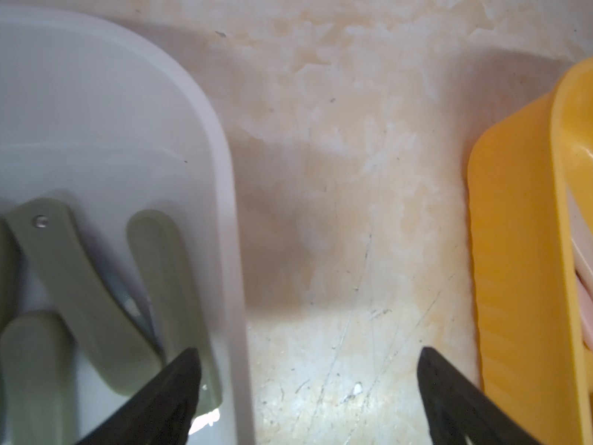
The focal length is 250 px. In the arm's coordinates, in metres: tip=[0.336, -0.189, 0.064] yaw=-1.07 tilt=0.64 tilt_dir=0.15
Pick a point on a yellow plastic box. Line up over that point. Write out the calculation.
Yellow plastic box: at (582, 139)
Spot straight below the gripper: (285, 324)
Offset right in the image ≈ 0.244 m
Offset up in the image ≈ 0.124 m
Image right, in the arm's axes = (cos(yaw), sin(yaw)) = (cos(-1.07), sin(-1.07)) = (0.480, -0.877)
Image up, in the arm's axes = (-sin(yaw), cos(yaw)) = (0.877, 0.480)
Move = offset right × image right + offset up × image up = 0.244 × (0.480, -0.877) + 0.124 × (0.877, 0.480) = (0.226, -0.154) m
New position = tip + move = (0.336, -0.189) + (0.226, -0.154) = (0.562, -0.343) m
Length of the move = √(0.226² + (-0.154)²) = 0.273 m
Lined up before moving (within 0.02 m)? 0.273 ≥ 0.02, so no
